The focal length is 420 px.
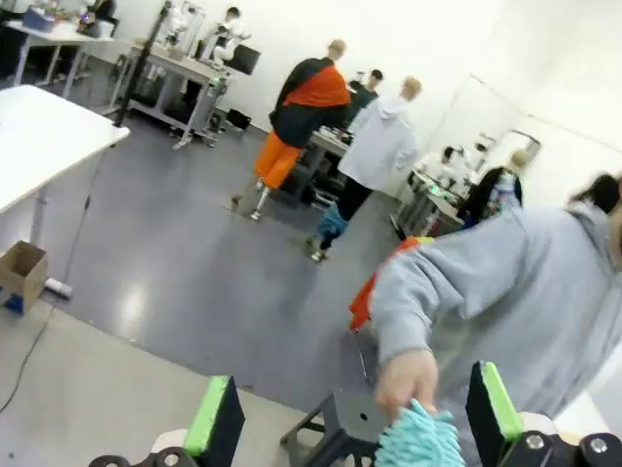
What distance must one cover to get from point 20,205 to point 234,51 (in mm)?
3848

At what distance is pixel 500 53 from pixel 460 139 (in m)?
1.650

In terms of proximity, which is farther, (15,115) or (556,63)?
(556,63)

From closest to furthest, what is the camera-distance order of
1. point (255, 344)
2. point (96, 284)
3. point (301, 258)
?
point (96, 284) → point (255, 344) → point (301, 258)

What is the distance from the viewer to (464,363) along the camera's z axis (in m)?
0.740

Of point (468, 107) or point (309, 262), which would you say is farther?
point (468, 107)

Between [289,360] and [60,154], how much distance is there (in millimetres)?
1804

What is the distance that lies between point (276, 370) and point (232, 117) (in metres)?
5.280

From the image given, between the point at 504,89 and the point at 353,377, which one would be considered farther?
the point at 504,89

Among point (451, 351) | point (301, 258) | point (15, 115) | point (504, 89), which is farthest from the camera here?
point (504, 89)

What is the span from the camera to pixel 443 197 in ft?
16.266

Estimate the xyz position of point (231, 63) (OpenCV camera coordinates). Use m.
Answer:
(-1.103, -2.357, 5.509)

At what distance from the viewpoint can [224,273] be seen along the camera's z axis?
309.2 centimetres

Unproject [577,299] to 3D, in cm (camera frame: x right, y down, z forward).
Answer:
(49.4, 11.6, 67.1)

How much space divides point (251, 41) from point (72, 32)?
3.214m

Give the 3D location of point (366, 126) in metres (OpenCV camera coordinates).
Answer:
(0.456, -0.897, 3.428)

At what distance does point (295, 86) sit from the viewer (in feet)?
11.978

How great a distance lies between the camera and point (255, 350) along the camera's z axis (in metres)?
2.472

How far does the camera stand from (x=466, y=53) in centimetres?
619.6

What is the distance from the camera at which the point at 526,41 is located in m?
5.970

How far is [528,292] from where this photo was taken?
67.8cm

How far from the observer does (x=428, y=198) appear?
5098 mm

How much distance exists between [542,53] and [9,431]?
7.946 m
